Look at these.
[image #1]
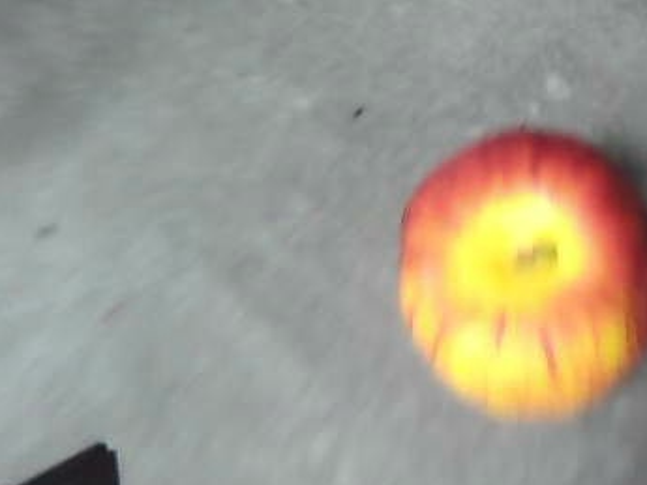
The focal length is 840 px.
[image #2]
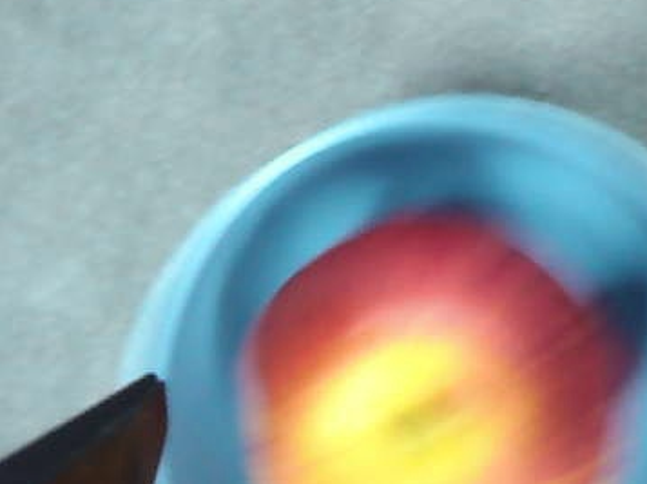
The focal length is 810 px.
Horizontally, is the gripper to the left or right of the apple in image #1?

left

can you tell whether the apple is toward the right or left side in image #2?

right

